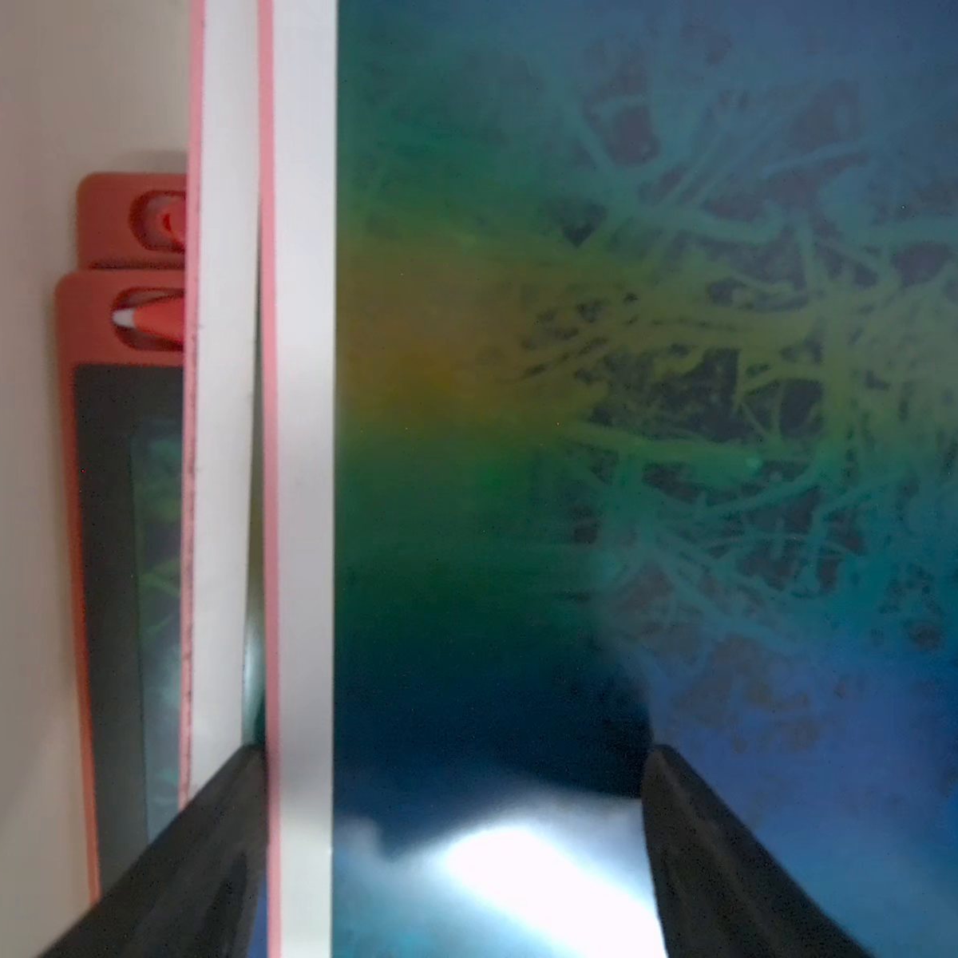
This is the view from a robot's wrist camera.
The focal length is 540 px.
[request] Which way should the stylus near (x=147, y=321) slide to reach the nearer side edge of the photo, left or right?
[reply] left
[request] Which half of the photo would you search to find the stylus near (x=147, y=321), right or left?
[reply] left
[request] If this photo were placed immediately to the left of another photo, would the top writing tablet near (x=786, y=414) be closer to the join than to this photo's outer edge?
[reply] yes
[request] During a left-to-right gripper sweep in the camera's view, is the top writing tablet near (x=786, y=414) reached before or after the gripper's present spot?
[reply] after
